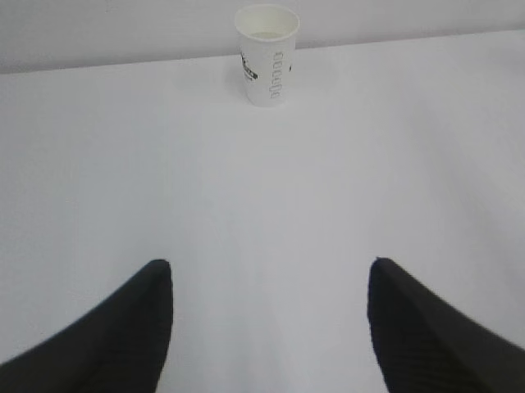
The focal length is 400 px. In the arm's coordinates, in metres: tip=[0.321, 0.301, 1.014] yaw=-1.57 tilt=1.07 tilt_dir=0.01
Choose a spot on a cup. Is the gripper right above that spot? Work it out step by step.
Cup: at (267, 53)
Where the gripper would land: below the image
Offset right in the image ≈ 0.000 m
Offset up in the image ≈ 0.393 m
Image right, in the arm's axes = (cos(yaw), sin(yaw)) = (cos(-1.57), sin(-1.57)) = (0.001, -1.000)
Image up, in the arm's axes = (-sin(yaw), cos(yaw)) = (1.000, 0.001)
Move = offset right * image right + offset up * image up = 0.000 * (0.001, -1.000) + 0.393 * (1.000, 0.001) = (0.393, 0.000) m
Goal = tip + move = (0.321, 0.301) + (0.393, 0.000) = (0.714, 0.301) m
Length of the move = sqrt(0.393^2 + 0.000^2) = 0.393 m
Lined up (within 0.02 m)? 0.393 >= 0.02, so no
